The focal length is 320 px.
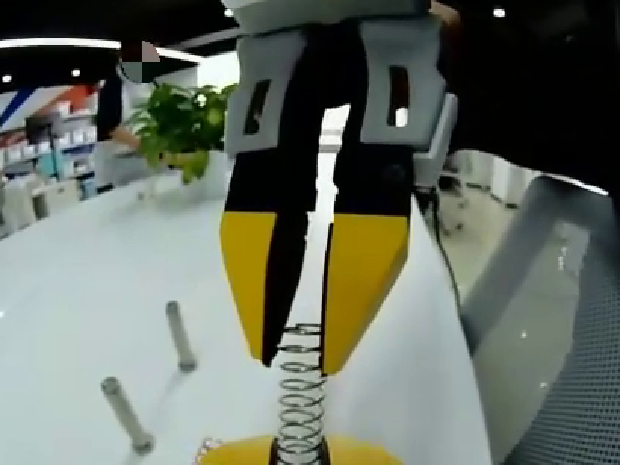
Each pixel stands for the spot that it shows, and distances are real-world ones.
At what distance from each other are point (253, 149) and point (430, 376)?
0.204 metres

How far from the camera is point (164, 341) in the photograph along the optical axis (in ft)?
0.841

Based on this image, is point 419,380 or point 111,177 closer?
point 419,380

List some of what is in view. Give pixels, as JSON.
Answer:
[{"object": "spring", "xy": [298, 396]}]

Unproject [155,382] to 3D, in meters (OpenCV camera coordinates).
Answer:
(-0.121, 0.111, 0.206)

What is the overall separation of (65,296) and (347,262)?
1.415 ft

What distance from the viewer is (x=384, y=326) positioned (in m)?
0.277

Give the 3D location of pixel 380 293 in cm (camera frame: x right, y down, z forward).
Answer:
(1.9, 1.6, 8.4)

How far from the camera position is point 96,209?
86.7 centimetres

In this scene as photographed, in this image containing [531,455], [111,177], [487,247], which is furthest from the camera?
[487,247]

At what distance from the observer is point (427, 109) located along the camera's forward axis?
3.62 inches

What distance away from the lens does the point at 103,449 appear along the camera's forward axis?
0.140 m

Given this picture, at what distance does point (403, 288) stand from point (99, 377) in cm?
32.0

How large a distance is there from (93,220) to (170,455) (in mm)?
788

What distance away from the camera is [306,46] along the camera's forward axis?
113mm

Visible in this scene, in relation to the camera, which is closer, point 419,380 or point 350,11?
point 350,11

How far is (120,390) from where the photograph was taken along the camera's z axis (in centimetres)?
13.4

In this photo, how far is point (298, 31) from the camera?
11.4cm
